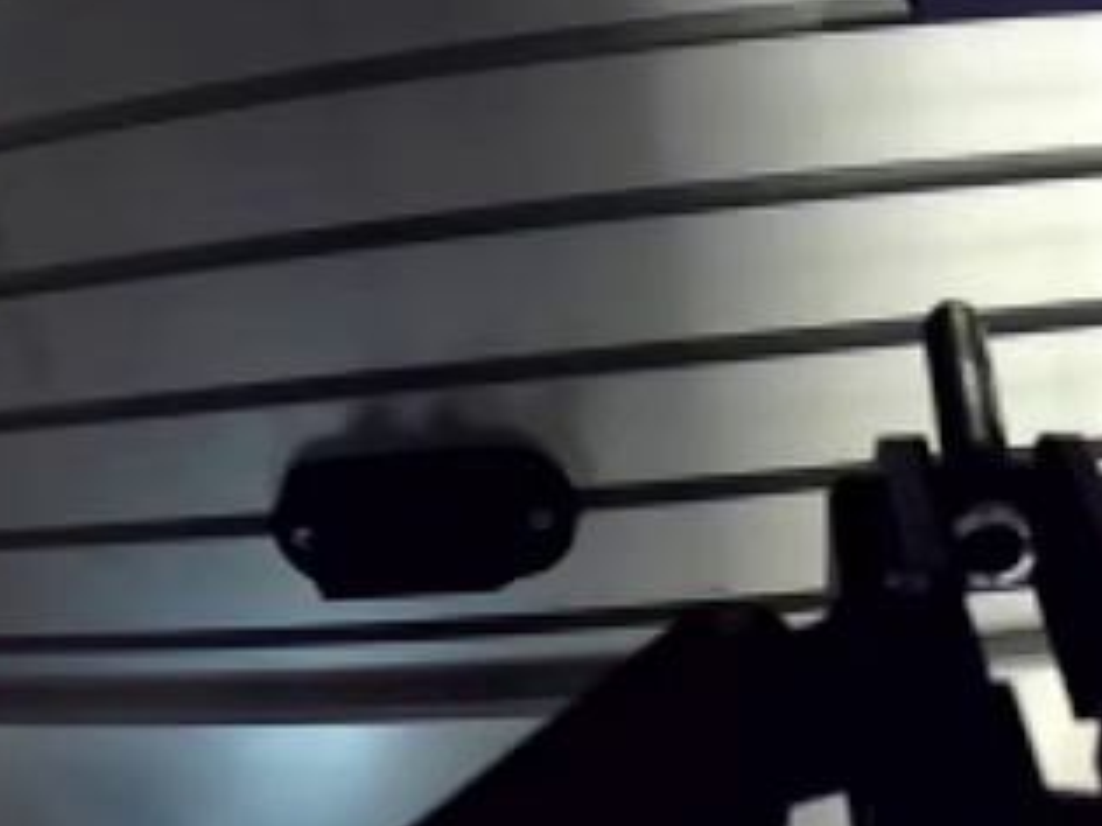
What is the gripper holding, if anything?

Nothing clearly visible

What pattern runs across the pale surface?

Long, dark, roughly parallel lines

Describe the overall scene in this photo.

A dimly lit, pale metallic-looking surface is crossed by long dark grooves, and it gets brighter towards the right. A dark, rounded block sits on the surface left of centre. Black mechanical parts, including an upright rod, fill the lower right.

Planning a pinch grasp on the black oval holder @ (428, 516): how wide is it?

about 4.7cm

